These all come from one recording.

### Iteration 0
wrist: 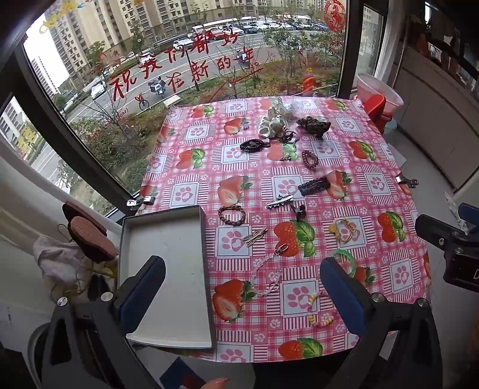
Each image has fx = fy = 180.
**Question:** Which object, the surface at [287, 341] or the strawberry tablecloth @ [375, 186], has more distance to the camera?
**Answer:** It would be the strawberry tablecloth @ [375, 186].

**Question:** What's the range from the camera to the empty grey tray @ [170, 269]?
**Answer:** The depth is 35.6 centimeters.

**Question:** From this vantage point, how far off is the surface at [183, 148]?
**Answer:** Roughly 53.6 centimeters from the viewpoint.


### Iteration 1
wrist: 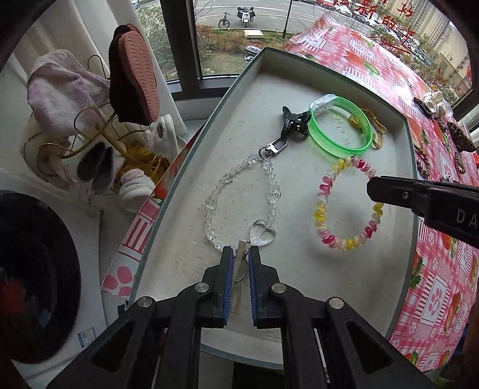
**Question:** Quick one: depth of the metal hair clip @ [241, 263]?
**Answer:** About 13.3 centimeters.

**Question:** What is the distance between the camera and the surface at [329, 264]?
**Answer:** Somewhere near 13.6 centimeters.


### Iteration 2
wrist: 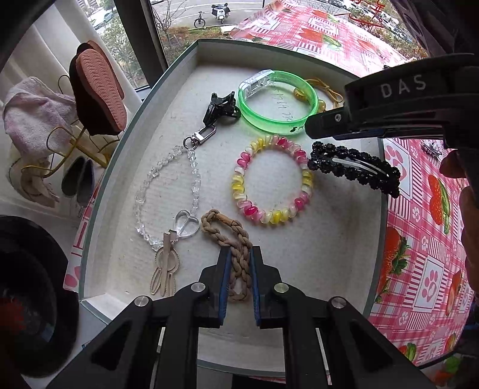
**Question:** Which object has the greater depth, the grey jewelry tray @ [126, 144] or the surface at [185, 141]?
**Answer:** My answer is the surface at [185, 141].

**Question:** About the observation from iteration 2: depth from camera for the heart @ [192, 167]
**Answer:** Roughly 14.4 centimeters from the viewpoint.

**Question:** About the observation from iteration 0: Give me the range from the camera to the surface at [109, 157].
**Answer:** Maybe 68.2 centimeters.


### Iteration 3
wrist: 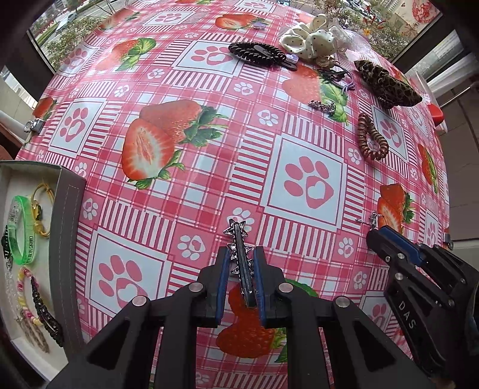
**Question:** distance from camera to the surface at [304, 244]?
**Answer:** Depth: 13.9 centimeters.

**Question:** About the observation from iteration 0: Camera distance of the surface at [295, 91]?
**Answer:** The depth is 96.3 centimeters.

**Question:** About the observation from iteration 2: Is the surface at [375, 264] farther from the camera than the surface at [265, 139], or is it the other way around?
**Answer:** Probably the surface at [265, 139].

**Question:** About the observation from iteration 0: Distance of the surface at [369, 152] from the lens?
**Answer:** The camera is 44.6 centimeters from the surface at [369, 152].

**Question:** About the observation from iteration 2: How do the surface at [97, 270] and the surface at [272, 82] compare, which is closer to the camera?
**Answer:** I'd say the surface at [97, 270].

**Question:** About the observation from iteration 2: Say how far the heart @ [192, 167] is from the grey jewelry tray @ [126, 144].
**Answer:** About 5.9 centimeters, straight-line.

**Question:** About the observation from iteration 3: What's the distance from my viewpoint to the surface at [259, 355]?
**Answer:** 11.9 centimeters or so.

